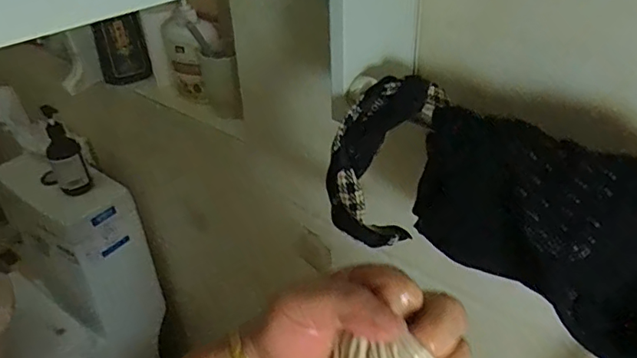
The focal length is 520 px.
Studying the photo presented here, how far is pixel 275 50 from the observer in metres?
0.674

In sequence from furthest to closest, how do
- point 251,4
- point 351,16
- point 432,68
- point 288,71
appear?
point 288,71, point 251,4, point 432,68, point 351,16

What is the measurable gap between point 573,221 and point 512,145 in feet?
0.203

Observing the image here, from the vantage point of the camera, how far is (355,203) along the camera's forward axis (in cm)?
39.7

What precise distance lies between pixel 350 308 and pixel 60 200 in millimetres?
953

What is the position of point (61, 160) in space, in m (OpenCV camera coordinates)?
(-0.479, -0.034, 0.968)

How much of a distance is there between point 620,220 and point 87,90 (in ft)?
2.940

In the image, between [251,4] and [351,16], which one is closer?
[351,16]

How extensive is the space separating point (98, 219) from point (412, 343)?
916 millimetres

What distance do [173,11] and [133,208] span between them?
426mm

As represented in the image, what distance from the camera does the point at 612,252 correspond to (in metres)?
0.318

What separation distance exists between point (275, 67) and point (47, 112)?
492mm

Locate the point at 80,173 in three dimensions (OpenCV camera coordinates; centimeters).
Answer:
(-45.4, -1.1, 98.9)

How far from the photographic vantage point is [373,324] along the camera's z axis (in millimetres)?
223

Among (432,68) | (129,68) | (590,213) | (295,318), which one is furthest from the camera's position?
(129,68)

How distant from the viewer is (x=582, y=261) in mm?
327

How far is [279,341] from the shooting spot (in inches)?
9.86

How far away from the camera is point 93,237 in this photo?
3.372ft

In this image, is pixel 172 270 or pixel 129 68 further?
pixel 172 270

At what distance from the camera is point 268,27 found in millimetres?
624

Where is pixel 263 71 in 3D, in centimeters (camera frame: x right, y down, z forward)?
(-7.6, -14.9, 71.4)

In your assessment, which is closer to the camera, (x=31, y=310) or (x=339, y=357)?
(x=339, y=357)

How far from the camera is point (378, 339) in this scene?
0.225 metres
